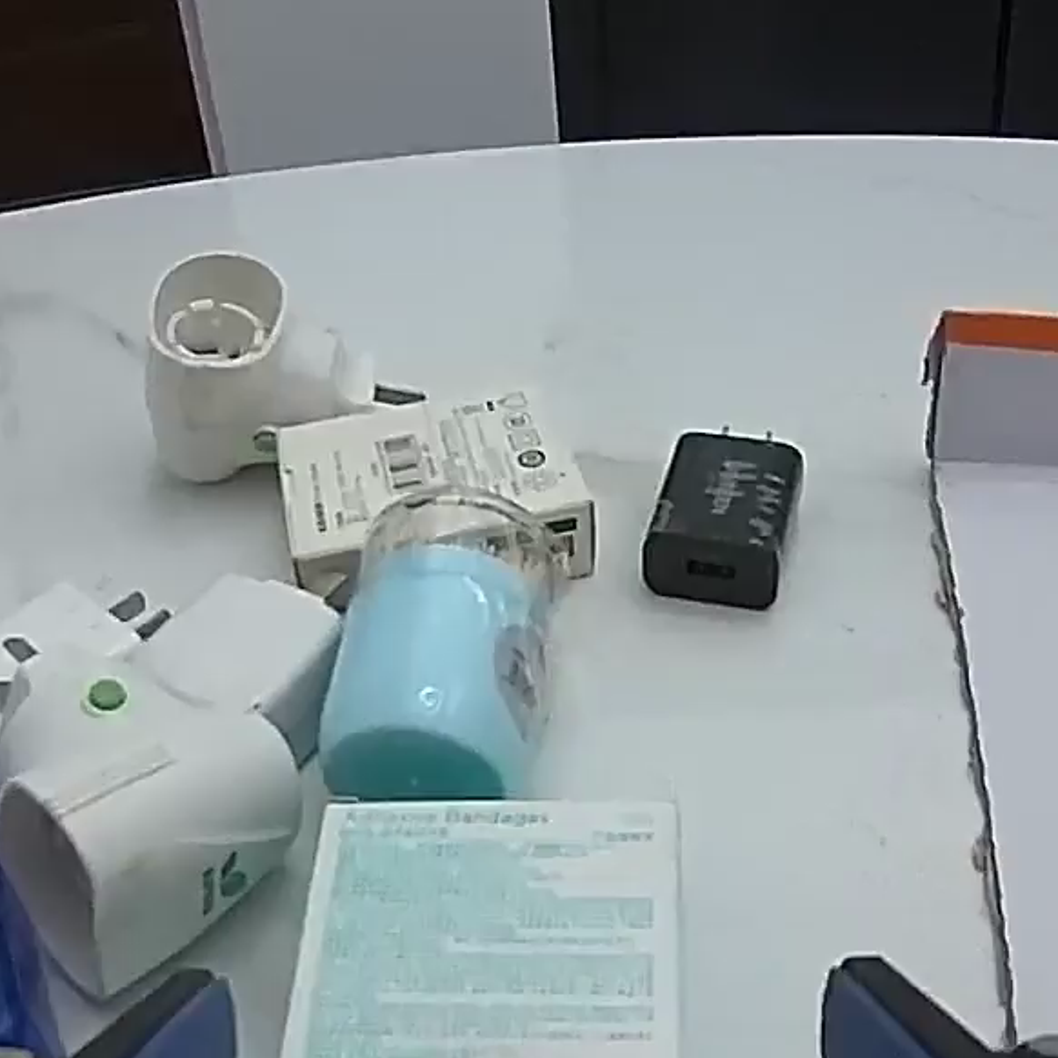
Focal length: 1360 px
Q1. Is the black charger less broad than 0.05m?
A1. Yep

Q2. The black charger: which way does the teal bandage box at pixel [479, 1053] have to move to get there, right or left?
A2. Right

Q3. In terms of the image's left and right, which way does the white carton at pixel [435, 468] go to reach the black charger?
A3. Right

